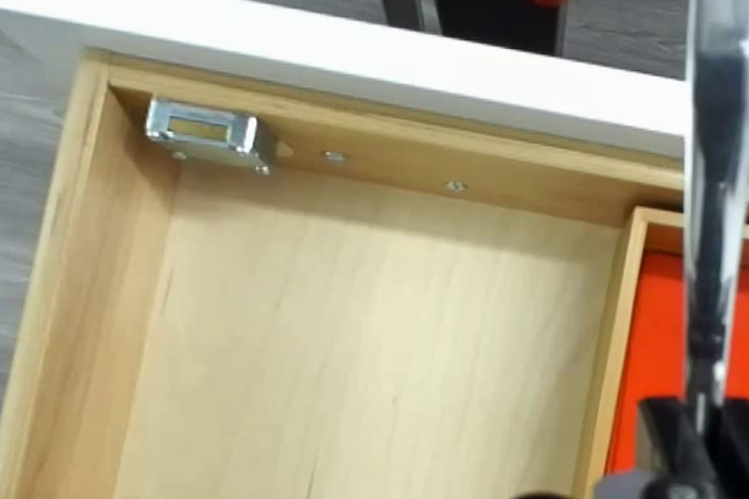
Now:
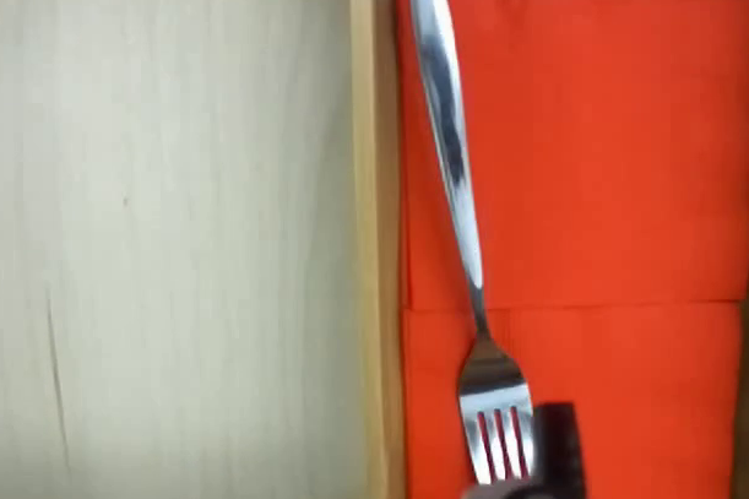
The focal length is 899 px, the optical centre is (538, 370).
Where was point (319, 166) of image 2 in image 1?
[548, 397]
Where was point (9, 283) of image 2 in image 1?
[289, 447]
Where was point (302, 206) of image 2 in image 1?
[528, 426]
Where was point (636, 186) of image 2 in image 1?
out of view
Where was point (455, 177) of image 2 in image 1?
hidden
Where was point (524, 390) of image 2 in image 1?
out of view
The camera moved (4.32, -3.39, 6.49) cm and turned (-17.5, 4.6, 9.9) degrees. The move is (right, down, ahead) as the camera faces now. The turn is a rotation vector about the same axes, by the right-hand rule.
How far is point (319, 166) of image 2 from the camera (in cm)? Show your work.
Match in image 1: (548, 397)
Lens distortion: small
Without the rotation = (548, 397) rotated by (17.5, -4.6, -9.9) degrees = (455, 121)
Shift in x = 455 - 319 = 136 px
Pixels from centre = 455 - 538 = -83 px
Depth = (focal length * move right - pixels from centre * move ahead) / shift = (899 * 4.32 - (-83) * 6.49) / 136 = (3883.68 - (-538.67)) / 136 = 4422.35 / 136 = 32.5 cm
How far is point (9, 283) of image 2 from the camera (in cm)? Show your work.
Match in image 1: (289, 447)
Lens distortion: small
Without the rotation = (289, 447) rotated by (17.5, -4.6, -9.9) degrees = (199, 219)
Shift in x = 199 - 9 = 190 px
Pixels from centre = 199 - 538 = -339 px
Depth = (focal length * move right - pixels from centre * move ahead) / shift = (899 * 4.32 - (-339) * 6.49) / 190 = (3883.68 - (-2200.11)) / 190 = 6083.79 / 190 = 32.0 cm
